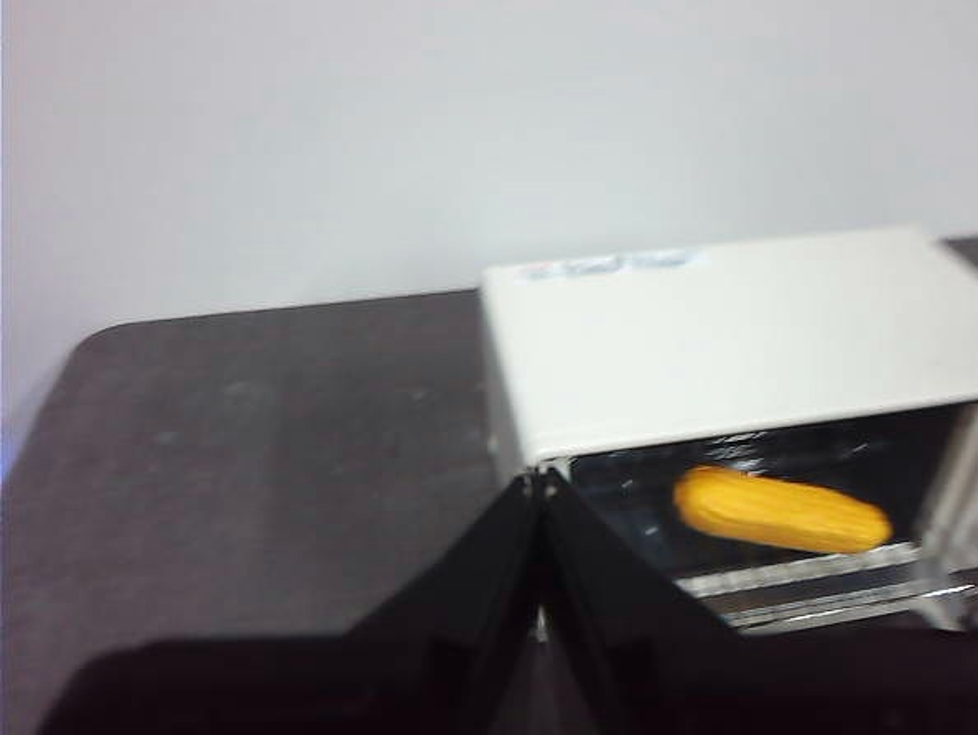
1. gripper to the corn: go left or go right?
right
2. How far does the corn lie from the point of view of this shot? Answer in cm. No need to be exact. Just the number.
48
